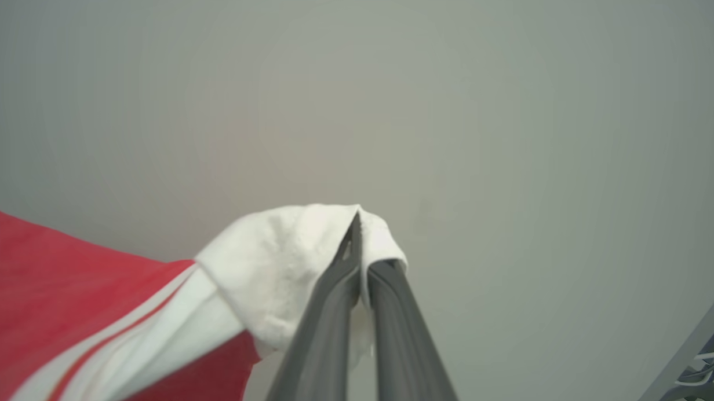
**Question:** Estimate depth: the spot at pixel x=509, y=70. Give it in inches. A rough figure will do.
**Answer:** 11in

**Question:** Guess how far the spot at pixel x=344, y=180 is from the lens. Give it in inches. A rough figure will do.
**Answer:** 12in

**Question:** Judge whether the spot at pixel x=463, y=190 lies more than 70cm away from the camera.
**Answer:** No

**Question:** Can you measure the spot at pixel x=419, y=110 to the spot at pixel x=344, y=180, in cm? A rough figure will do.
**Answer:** 10cm

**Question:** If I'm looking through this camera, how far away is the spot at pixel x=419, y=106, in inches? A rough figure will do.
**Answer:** 11in

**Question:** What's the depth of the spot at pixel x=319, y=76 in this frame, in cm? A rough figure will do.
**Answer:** 28cm

